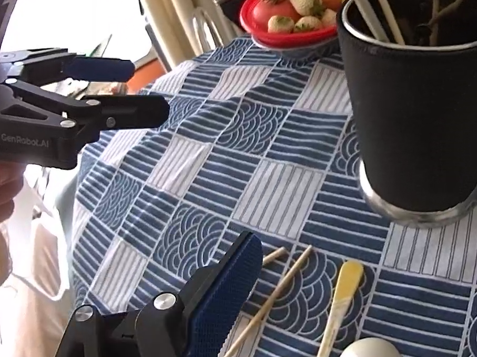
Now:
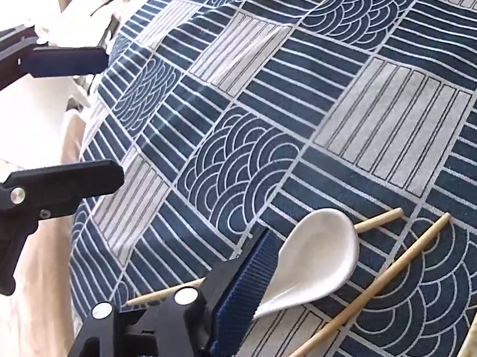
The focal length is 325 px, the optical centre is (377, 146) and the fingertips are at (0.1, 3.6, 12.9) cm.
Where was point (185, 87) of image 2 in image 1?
[147, 194]
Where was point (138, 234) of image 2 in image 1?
[130, 293]
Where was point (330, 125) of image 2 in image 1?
[240, 207]
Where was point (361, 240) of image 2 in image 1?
[264, 269]
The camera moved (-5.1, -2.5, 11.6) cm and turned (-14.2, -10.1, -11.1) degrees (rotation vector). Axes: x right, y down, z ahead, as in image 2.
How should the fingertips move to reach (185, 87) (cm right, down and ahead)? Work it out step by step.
In image 1: (147, 194)
Lens distortion: too large to triangulate
Depth ≈ 22.9 cm
Right of the camera ≈ -15.7 cm
Down from the camera ≈ -4.8 cm
Offset = (right, down, depth) − fingertips = (-15.7, -4.8, 22.9) − (0.1, 3.6, 12.9) = (-15.8, -8.4, 10.0) cm
If I closed now, would that point be between the fingertips? no
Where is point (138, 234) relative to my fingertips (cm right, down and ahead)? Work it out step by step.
In image 1: (130, 293)
Lens distortion: too large to triangulate
Depth ≈ 17.3 cm
Right of the camera ≈ -16.6 cm
Down from the camera ≈ 6.1 cm
Offset = (right, down, depth) − fingertips = (-16.6, 6.1, 17.3) − (0.1, 3.6, 12.9) = (-16.7, 2.5, 4.4) cm
If I closed now, would that point be between the fingertips? no
